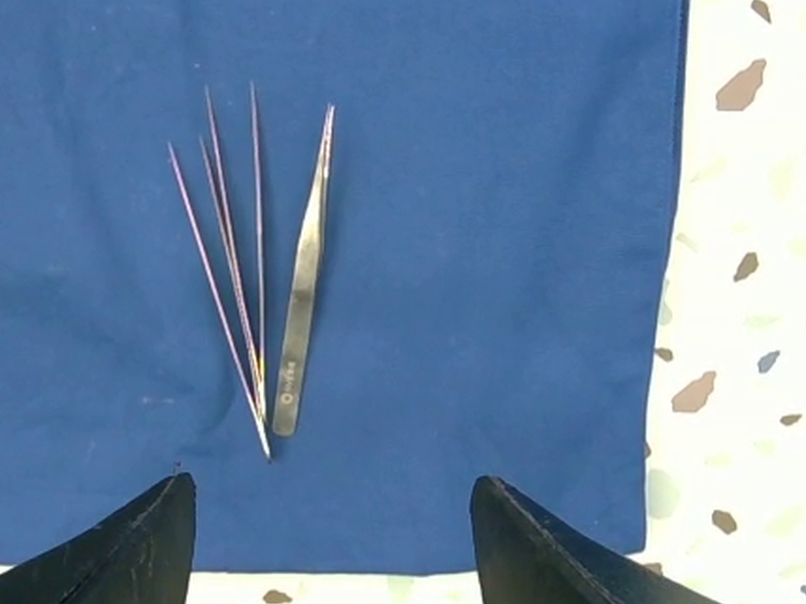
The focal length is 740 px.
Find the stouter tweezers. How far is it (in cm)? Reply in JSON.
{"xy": [292, 365], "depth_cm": 30.6}
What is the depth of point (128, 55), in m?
0.28
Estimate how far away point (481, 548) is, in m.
0.14
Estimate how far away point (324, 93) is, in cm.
27.8
